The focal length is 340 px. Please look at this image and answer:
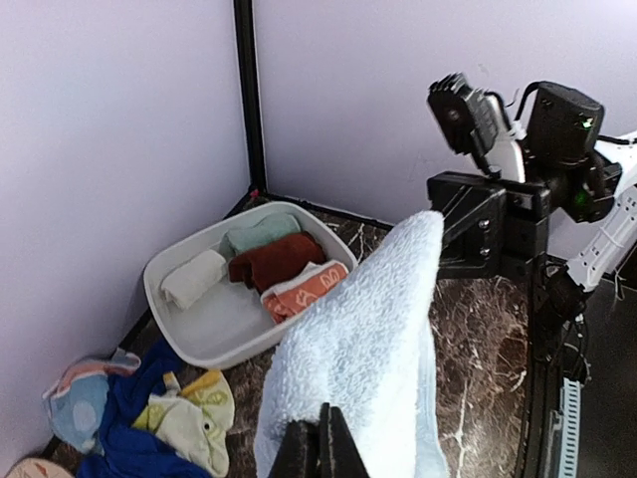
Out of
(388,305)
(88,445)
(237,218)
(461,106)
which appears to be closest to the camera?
(388,305)

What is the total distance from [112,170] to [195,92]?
24.0 cm

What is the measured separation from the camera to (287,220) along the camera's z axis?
71.0cm

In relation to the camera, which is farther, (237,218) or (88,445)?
(237,218)

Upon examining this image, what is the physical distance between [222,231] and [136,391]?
1.176 ft

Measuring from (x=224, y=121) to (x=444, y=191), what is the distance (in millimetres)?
612

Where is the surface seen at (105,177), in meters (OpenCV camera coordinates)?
(-0.327, -0.099, 0.472)

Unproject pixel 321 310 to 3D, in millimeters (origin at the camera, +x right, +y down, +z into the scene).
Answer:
(5, 29, 139)

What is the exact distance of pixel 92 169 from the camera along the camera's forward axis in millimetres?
442

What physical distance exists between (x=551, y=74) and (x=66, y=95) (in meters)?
0.797

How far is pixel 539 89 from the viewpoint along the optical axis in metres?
0.217

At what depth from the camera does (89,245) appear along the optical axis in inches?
18.58

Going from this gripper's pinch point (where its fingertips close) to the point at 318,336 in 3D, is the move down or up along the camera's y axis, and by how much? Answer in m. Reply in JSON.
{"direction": "up", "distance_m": 0.018}

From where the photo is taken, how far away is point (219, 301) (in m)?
0.632

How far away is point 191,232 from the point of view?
733 millimetres

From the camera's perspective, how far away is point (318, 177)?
2.835 ft

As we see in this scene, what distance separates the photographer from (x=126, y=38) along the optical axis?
41.4cm

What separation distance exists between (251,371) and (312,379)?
474 millimetres

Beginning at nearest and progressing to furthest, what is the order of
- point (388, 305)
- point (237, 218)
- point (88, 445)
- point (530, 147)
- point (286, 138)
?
point (388, 305), point (530, 147), point (88, 445), point (237, 218), point (286, 138)

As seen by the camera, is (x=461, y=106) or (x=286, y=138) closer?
(x=461, y=106)

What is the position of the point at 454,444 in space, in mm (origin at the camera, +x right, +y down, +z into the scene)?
(223, 316, 430)

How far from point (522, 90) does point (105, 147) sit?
0.737 m

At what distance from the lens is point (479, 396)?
48.4 centimetres

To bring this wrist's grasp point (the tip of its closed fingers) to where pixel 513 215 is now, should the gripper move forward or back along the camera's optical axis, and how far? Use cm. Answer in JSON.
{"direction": "forward", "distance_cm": 10.7}

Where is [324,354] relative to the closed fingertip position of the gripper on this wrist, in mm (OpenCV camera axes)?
(3, -13, 25)

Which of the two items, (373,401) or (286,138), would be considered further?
(286,138)

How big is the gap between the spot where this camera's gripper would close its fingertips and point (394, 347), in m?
0.046
